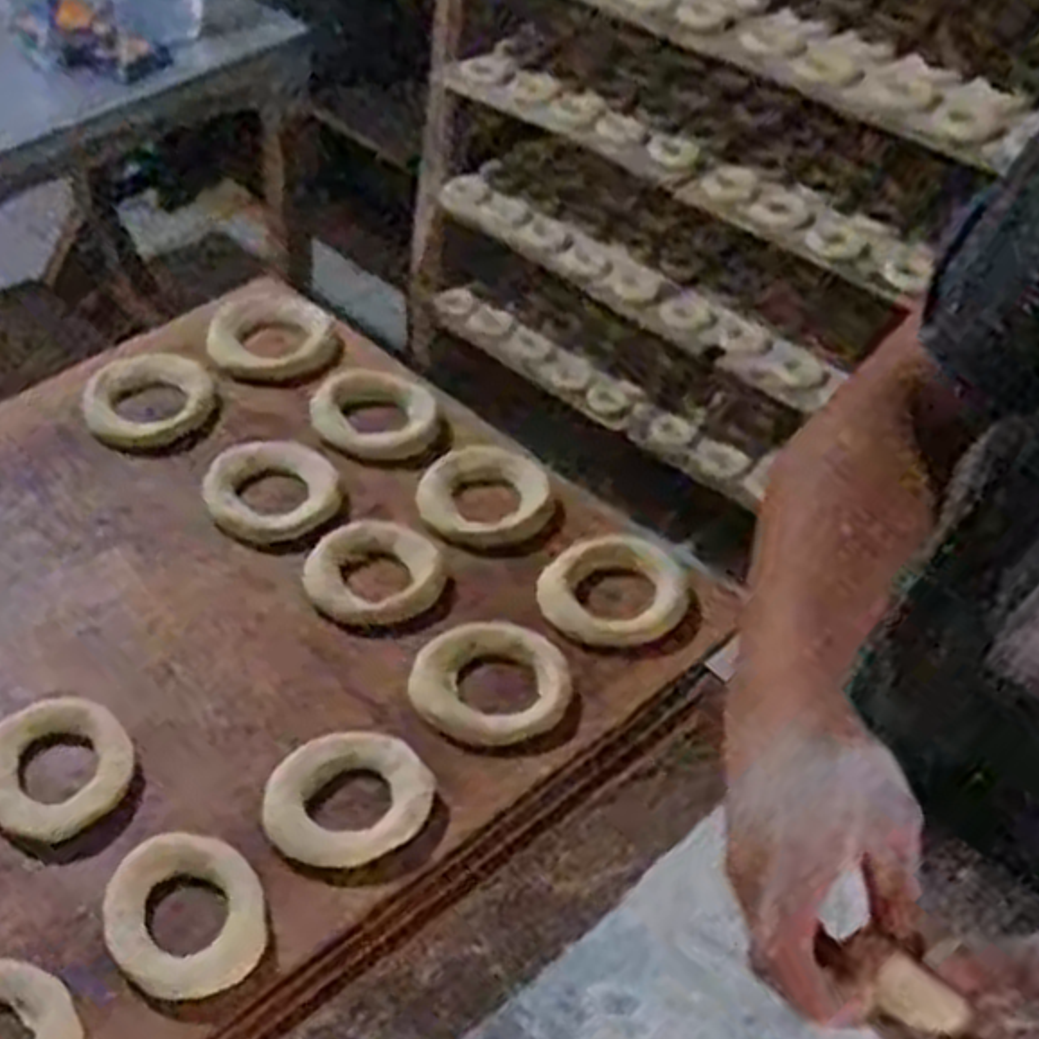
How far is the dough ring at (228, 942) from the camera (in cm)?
59.7
